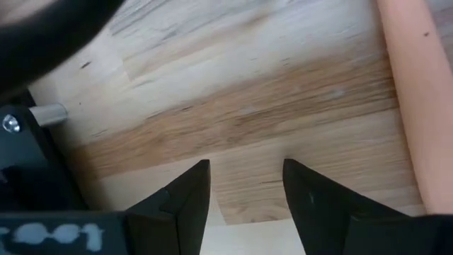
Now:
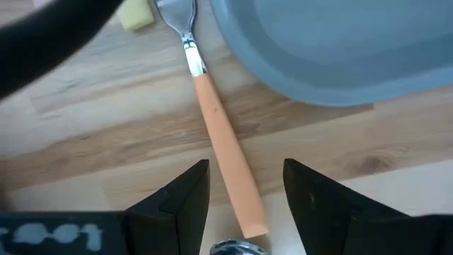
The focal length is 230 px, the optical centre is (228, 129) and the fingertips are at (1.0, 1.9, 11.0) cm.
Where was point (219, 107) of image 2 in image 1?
[432, 31]
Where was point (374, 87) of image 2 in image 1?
out of view
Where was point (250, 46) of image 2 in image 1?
out of view
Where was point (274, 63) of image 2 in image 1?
out of view
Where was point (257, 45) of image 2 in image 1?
out of view
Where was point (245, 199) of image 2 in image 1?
out of view
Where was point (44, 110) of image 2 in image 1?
[136, 73]
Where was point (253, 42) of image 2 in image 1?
out of view
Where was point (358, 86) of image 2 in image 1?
out of view
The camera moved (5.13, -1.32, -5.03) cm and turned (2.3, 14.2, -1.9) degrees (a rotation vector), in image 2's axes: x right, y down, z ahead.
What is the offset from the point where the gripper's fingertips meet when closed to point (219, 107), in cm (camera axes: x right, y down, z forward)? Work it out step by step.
Match in image 1: (432, 31)
Lens distortion: small
Corrected for the turn = (432, 31) rotated by (-2.3, -14.2, 1.9) degrees = (347, 61)
Parallax in x = 347 - 219 = 128 px
Pixels from centre = 347 - 228 = 119 px
Depth = (focal length × move right - pixels from centre × move ahead) / parallax = (230 × 5.13 - 119 × (-5.03)) / 128 = (1179.9 - (-598.57)) / 128 = 1778.47 / 128 = 13.9 cm
Right of the camera = (x - centre x) × depth / focal length = (219 - 228) × 13.9 / 230 = -0.5 cm
Down from the camera = (y - centre y) × depth / focal length = (107 - 129) × 13.9 / 230 = -1.3 cm
From the fingertips = (right, down, depth) - fingertips = (-0.5, -1.3, 13.9) - (1.0, 1.9, 11.0) = (-1.5, -3.2, 2.9) cm
Would the fingertips close on that exact spot? no
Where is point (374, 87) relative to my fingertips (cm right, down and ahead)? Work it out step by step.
Match in image 1: out of view, so can't triangulate
Depth ≈ 11.8 cm
Right of the camera = (x - centre x) × depth / focal length = (374 - 228) × 11.8 / 230 = 7.5 cm
Down from the camera = (y - centre y) × depth / focal length = (87 - 129) × 11.8 / 230 = -2.2 cm
From the fingertips = (right, down, depth) - fingertips = (7.5, -2.2, 11.8) - (1.0, 1.9, 11.0) = (6.5, -4.1, 0.8) cm
Would the fingertips close on that exact spot? no
